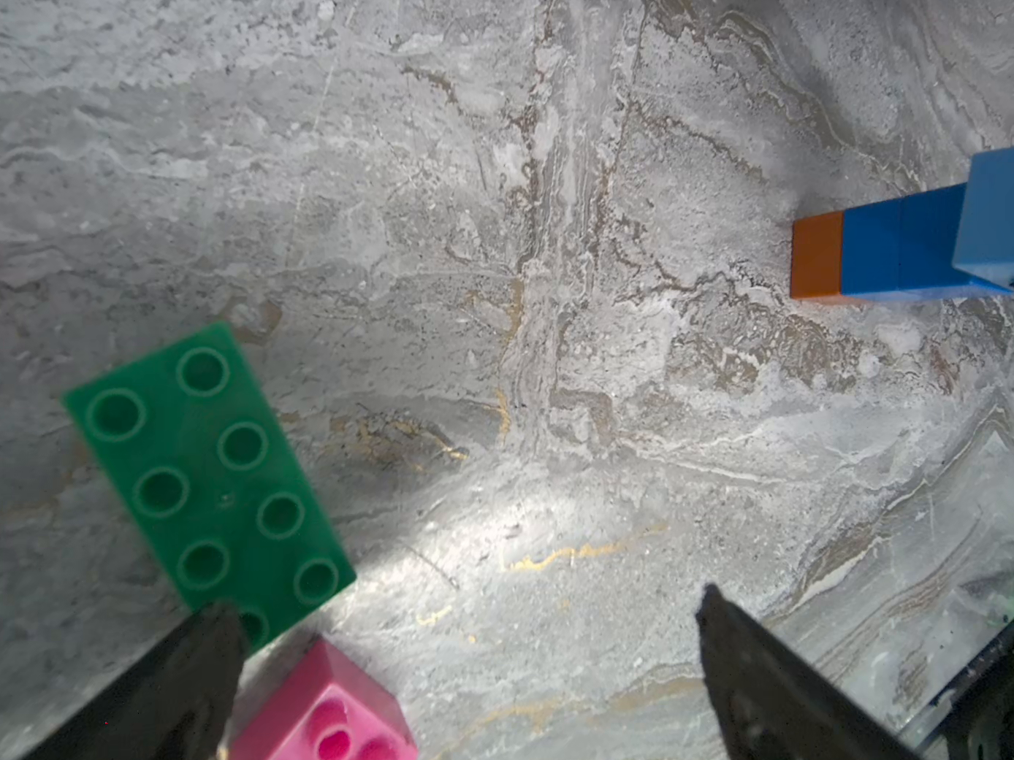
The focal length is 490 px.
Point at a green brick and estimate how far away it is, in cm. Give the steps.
Location: (177, 425)
Opposite edges: (142, 358), (285, 631)
Apparent size = √((285 - 142)² + (631 - 358)²) = 308 px
Actual size ≈ 6.2 cm
Distance = focal length · actual size / apparent size = 490 · 6.2 / 308 = 9.9 cm
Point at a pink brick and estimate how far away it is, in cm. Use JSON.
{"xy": [323, 753], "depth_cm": 11.2}
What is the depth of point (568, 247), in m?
0.160
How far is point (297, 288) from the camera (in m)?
0.126
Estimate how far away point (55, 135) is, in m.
0.105
